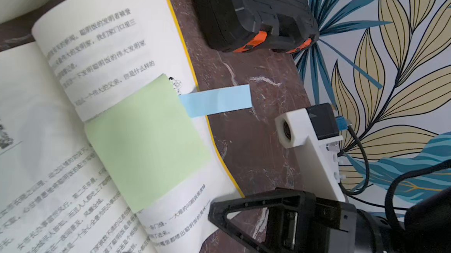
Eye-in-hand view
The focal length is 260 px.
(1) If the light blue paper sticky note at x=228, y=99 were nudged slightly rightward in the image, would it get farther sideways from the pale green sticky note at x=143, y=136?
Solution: yes
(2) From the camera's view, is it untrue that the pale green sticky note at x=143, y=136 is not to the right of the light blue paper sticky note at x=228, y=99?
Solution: no
